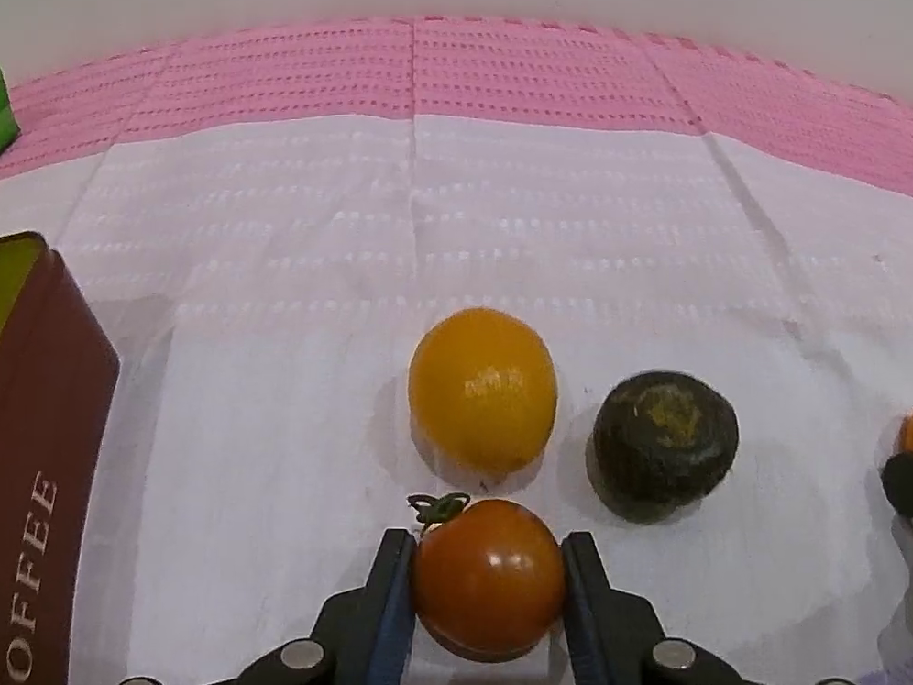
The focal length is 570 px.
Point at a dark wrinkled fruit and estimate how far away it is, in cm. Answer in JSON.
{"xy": [665, 444], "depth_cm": 12.8}
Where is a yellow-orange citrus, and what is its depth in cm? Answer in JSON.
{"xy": [482, 403], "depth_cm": 12.2}
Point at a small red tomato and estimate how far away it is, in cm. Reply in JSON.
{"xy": [489, 577], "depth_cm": 10.1}
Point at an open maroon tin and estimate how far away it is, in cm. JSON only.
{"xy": [27, 515], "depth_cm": 9.6}
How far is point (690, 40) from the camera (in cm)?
33.3
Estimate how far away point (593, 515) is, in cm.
13.9
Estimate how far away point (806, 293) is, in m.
0.188
